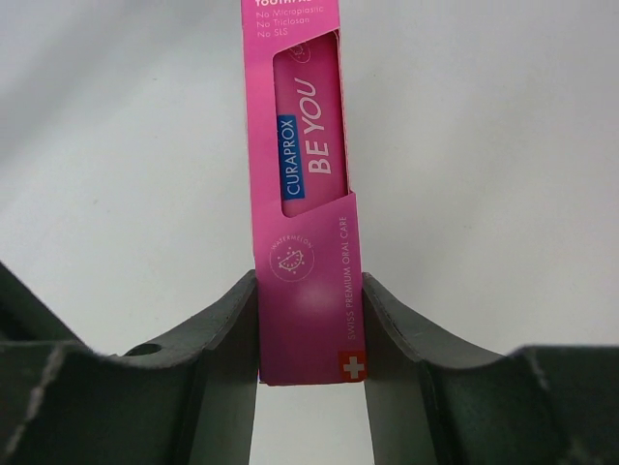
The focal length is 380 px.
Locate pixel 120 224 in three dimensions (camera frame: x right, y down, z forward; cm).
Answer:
(-17.1, -0.9, 33.2)

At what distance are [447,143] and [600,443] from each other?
324 millimetres

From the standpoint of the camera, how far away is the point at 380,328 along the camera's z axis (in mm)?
94

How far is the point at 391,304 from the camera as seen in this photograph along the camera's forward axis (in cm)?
10.5

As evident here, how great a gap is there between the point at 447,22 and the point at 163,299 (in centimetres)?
35.1

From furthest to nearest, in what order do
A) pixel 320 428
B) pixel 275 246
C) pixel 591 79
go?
pixel 591 79
pixel 320 428
pixel 275 246

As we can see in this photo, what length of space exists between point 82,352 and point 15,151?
0.41 meters

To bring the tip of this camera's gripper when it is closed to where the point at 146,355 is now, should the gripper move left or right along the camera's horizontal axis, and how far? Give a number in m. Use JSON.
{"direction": "left", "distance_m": 0.030}

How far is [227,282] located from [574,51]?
1.190ft

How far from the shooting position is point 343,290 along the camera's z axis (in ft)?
0.42

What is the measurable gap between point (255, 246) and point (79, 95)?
327mm

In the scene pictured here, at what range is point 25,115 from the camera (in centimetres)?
35.1

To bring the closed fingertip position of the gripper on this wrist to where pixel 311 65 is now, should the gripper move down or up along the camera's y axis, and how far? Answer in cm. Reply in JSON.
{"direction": "up", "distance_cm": 8.1}

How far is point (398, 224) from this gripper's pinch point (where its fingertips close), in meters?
0.18

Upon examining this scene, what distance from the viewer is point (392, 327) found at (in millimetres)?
88

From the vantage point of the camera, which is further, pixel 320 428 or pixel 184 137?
pixel 184 137

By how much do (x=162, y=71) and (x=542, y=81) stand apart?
34.1cm

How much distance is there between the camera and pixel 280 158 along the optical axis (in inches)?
5.33

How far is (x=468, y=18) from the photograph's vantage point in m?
0.34

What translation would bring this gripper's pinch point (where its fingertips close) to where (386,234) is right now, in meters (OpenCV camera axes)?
(0.062, -0.017, 0.168)

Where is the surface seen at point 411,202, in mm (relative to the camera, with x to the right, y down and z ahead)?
(83, -27, 320)

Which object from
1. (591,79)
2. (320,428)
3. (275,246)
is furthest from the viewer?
(591,79)

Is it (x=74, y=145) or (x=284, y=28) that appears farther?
(x=74, y=145)

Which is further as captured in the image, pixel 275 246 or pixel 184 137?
pixel 184 137

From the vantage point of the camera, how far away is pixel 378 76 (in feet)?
1.10

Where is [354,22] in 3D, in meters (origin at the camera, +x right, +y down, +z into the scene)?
(0.037, -0.194, 0.343)

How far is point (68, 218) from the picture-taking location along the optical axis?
335mm
